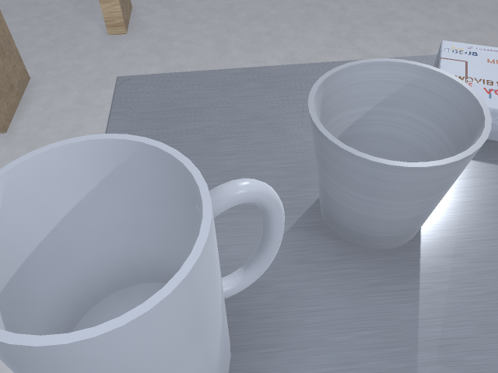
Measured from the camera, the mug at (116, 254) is 23 centimetres away.
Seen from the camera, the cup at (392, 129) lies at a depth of 28 centimetres.
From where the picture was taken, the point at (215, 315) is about 17 centimetres away.
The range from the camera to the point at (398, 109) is 27 centimetres.
